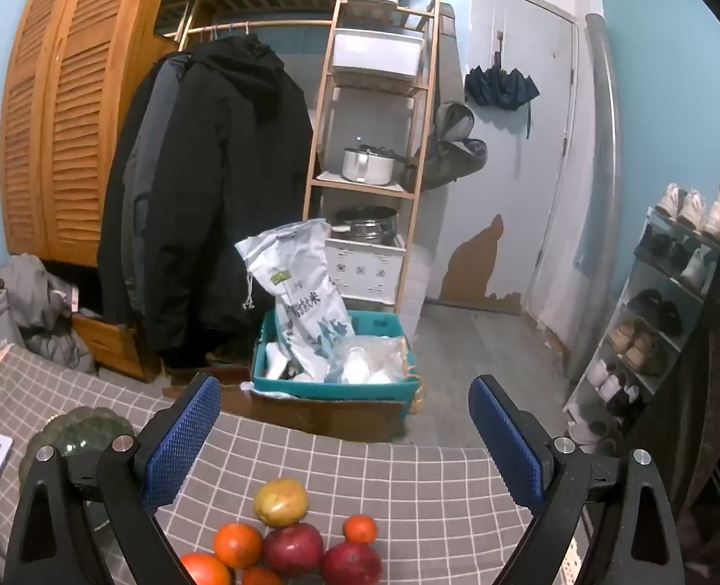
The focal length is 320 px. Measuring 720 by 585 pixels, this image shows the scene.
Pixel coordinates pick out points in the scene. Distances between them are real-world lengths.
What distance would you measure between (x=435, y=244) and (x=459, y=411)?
2.080ft

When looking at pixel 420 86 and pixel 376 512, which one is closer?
pixel 376 512

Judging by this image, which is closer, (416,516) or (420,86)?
(416,516)

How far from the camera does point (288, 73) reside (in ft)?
2.970

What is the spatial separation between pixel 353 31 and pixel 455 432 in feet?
4.038

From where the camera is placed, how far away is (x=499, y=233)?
1648 mm

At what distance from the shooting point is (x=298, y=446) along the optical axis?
0.435 metres

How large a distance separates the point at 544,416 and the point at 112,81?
71.66 inches

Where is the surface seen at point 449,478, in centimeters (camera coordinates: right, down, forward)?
(14.0, 28.6, 41.6)

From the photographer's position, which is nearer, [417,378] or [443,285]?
[417,378]

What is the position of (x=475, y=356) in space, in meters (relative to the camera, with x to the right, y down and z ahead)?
(0.549, 0.300, 1.410)

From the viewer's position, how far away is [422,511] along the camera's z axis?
373mm

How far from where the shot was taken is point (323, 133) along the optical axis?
985 millimetres

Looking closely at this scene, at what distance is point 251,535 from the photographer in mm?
263

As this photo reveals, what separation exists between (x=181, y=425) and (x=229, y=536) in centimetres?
30.7

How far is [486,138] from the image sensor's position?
1415 mm

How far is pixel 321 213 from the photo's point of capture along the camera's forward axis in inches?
41.89

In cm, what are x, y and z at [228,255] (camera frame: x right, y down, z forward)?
(-29.9, -8.6, 67.4)

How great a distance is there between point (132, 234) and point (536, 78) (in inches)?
76.45

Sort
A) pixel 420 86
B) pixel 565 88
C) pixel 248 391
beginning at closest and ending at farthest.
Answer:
pixel 248 391
pixel 420 86
pixel 565 88

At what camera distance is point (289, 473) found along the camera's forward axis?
0.401 metres

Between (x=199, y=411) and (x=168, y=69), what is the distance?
2.701 ft

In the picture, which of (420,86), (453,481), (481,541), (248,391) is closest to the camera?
(481,541)
